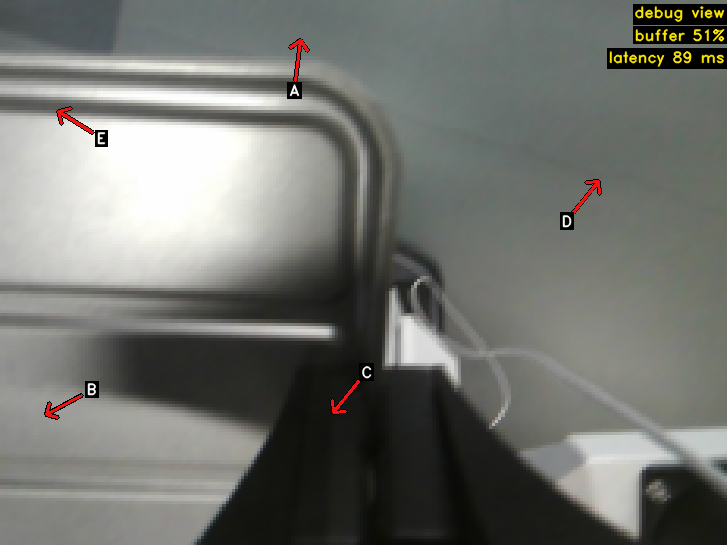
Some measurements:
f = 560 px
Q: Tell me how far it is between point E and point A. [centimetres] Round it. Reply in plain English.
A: As the crow flies, point E to point A is 103 centimeters.
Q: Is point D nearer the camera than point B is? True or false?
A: false
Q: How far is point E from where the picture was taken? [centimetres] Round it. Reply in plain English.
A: Looking through the camera, point E is about 12 centimeters away.
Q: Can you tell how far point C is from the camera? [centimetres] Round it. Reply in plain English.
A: Point C lies at roughly 10 centimeters from the camera.
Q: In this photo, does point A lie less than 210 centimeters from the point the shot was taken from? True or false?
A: true
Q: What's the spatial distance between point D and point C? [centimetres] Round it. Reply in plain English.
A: The segment joining point D and point C has a length of 93 centimeters.
